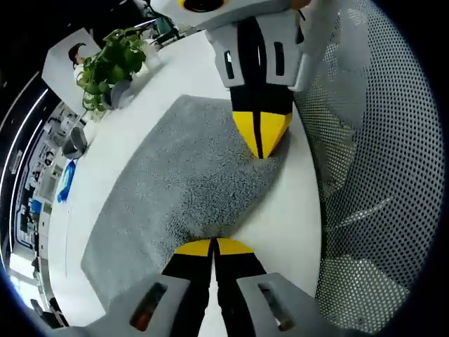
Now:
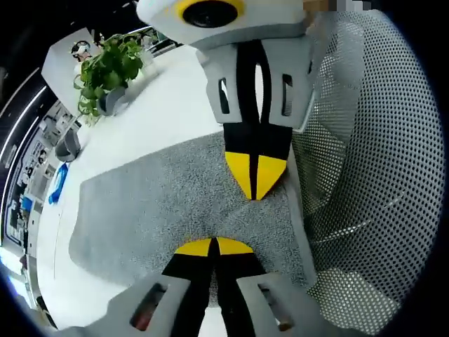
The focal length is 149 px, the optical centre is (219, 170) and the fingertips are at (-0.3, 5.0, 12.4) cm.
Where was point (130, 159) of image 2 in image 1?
[136, 147]
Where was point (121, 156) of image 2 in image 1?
[128, 146]
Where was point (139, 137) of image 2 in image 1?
[147, 126]
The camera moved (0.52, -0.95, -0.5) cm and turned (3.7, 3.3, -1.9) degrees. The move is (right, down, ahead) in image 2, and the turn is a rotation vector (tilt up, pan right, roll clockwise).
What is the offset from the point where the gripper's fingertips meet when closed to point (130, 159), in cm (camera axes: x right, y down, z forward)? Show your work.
Same point in image 1: (136, 147)
Lens distortion: too large to triangulate
Depth ≈ 23.2 cm
Right of the camera ≈ -16.1 cm
Down from the camera ≈ -2.0 cm
Offset = (right, down, depth) - fingertips = (-16.1, -2.0, 23.2) - (-0.3, 5.0, 12.4) = (-15.8, -7.0, 10.8) cm
Would closing now pinch that exact spot? no
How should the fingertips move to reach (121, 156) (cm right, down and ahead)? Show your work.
Same point in image 1: (128, 146)
Lens distortion: too large to triangulate
Depth ≈ 25.0 cm
Right of the camera ≈ -19.9 cm
Down from the camera ≈ -2.9 cm
Offset = (right, down, depth) - fingertips = (-19.9, -2.9, 25.0) - (-0.3, 5.0, 12.4) = (-19.6, -7.9, 12.6) cm
Would closing now pinch that exact spot? no
